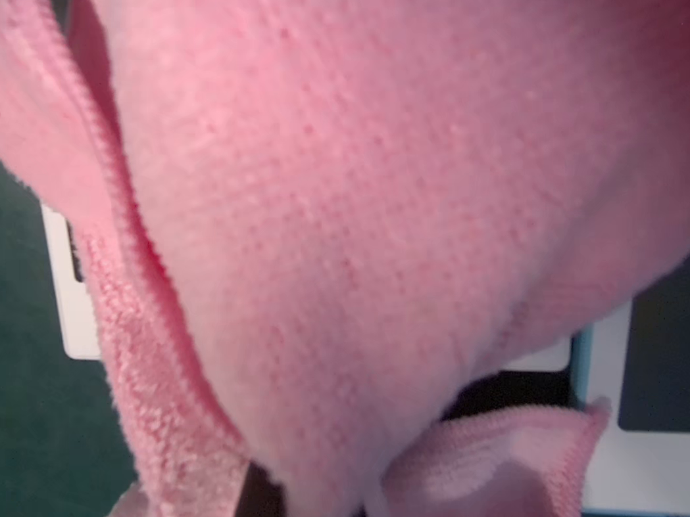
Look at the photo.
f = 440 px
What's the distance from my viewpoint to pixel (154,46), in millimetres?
It's 54 mm away.
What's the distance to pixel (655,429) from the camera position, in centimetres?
15.4 cm, roughly.
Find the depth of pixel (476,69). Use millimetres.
59 mm, roughly.
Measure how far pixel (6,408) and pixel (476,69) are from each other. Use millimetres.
192 mm
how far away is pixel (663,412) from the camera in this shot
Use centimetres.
Estimated at 15.2 cm.
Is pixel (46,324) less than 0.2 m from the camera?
Yep.
